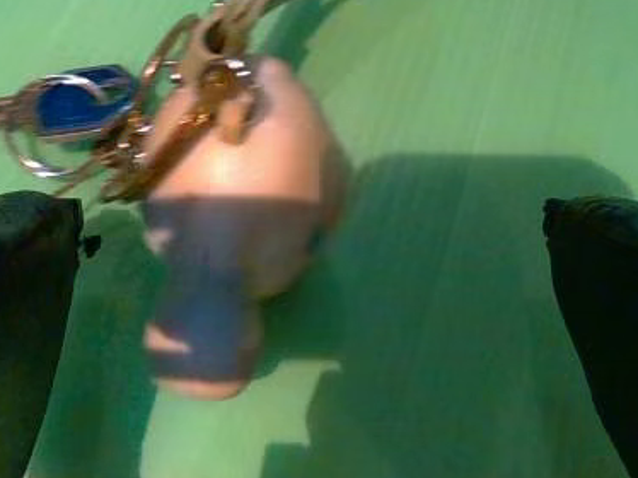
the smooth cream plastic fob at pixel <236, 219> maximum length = 49 mm
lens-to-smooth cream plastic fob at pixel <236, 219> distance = 96 mm
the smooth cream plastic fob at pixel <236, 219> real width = 24 mm
